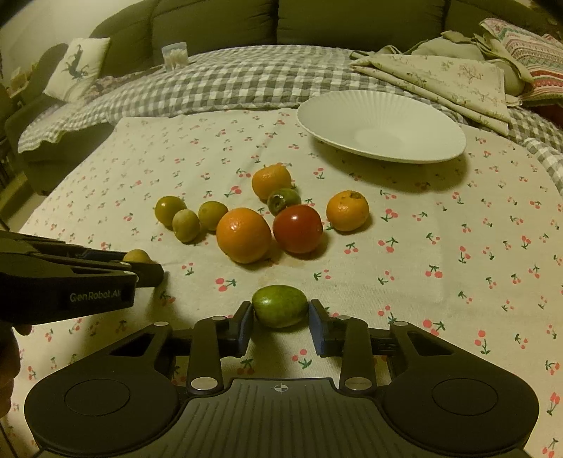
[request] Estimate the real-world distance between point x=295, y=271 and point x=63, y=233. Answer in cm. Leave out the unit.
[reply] 30.7
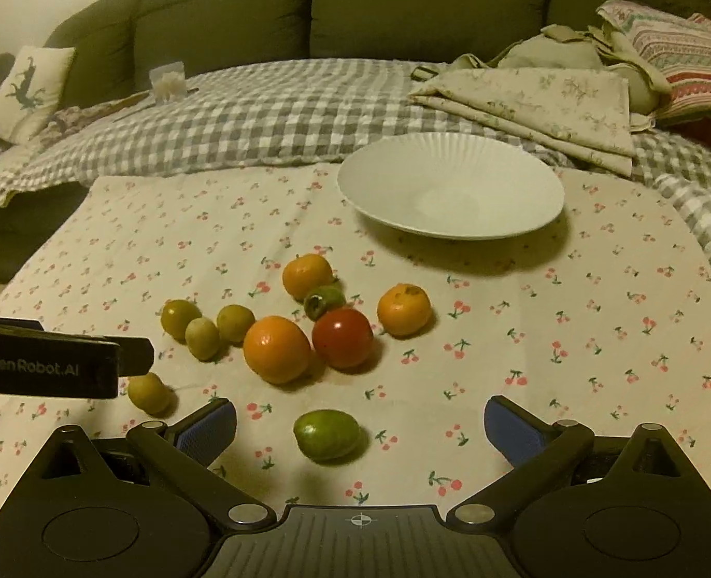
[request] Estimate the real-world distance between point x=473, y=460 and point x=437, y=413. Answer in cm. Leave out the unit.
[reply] 3.5
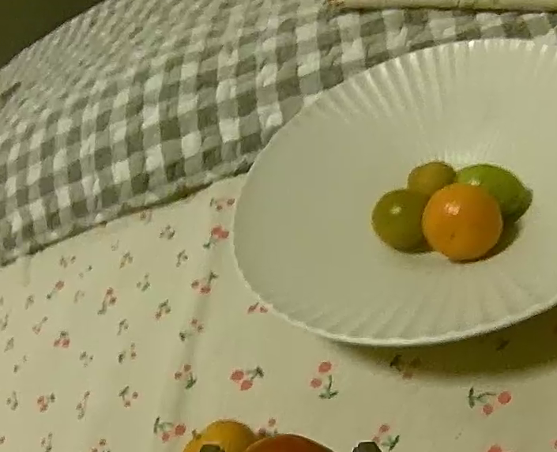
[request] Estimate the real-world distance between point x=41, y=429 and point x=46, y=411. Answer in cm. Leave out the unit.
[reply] 1.3
